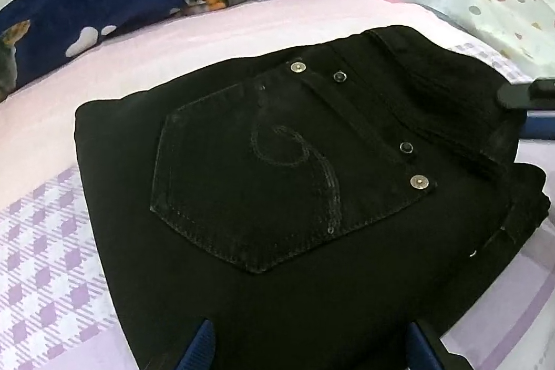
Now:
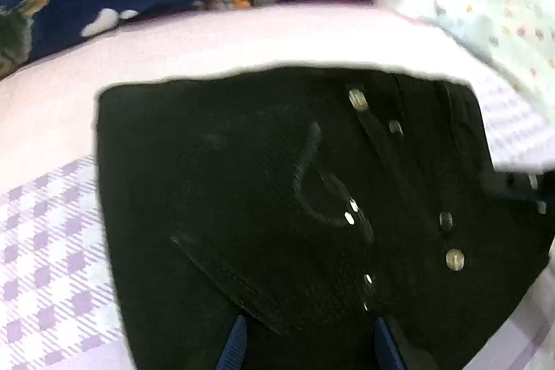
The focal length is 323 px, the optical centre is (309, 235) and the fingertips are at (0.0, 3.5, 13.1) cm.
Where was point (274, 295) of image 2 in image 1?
[259, 245]
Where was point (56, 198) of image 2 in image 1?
[52, 204]
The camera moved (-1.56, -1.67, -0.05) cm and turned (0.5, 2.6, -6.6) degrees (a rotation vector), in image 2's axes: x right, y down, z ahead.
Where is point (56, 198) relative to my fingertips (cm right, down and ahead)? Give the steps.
Match in image 1: (52, 204)
Lens distortion: too large to triangulate
Depth ≈ 16.8 cm
Right of the camera ≈ -17.1 cm
Down from the camera ≈ -2.5 cm
From the fingertips = (right, down, depth) - fingertips = (-17.1, -2.5, 16.8) - (0.0, 3.5, 13.1) = (-17.1, -6.0, 3.7) cm
Would closing now pinch that exact spot? no
